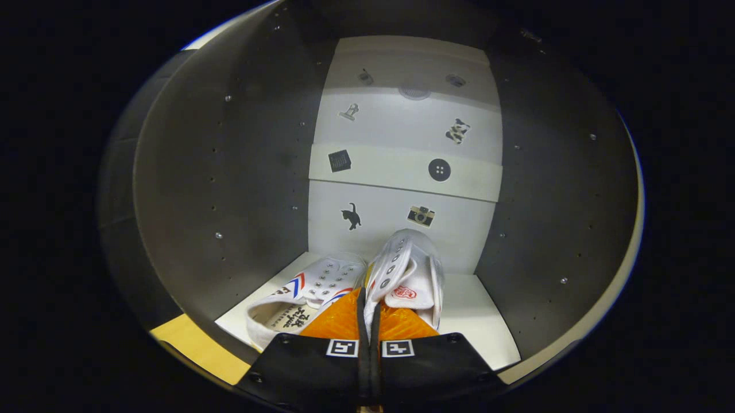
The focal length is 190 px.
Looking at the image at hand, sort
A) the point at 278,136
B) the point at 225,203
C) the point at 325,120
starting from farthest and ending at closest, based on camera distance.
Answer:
the point at 325,120
the point at 278,136
the point at 225,203

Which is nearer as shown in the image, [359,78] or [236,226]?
[236,226]

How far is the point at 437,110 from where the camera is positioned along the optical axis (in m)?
0.260

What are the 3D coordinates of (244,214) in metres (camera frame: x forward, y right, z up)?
(0.182, -0.147, 0.000)

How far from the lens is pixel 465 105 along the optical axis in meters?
0.248

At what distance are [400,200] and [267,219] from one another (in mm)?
205

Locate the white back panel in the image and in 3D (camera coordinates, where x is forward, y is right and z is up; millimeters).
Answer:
(402, 125), at (277, 50, 167)

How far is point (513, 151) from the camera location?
0.216 meters

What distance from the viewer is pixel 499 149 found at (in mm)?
252

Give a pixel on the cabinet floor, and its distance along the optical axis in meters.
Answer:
(476,320), 0.180 meters

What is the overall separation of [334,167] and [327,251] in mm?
180

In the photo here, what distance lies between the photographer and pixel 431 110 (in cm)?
26.2

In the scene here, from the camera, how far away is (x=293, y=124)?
236 millimetres

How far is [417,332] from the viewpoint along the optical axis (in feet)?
0.263

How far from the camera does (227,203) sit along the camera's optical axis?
0.153 meters

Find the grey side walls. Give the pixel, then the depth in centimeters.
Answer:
(241,172), 16.6 centimeters

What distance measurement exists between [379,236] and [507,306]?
0.245m

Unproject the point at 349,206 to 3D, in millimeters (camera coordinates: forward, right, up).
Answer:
(320, -39, 14)

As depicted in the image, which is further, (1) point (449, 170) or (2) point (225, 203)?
(1) point (449, 170)

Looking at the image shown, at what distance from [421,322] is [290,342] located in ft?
0.238
